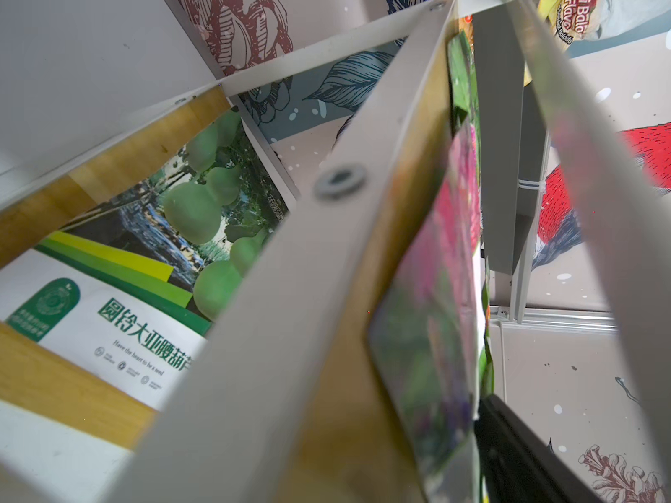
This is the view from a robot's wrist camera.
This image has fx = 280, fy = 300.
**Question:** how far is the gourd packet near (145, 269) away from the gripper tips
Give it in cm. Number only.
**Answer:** 15.0

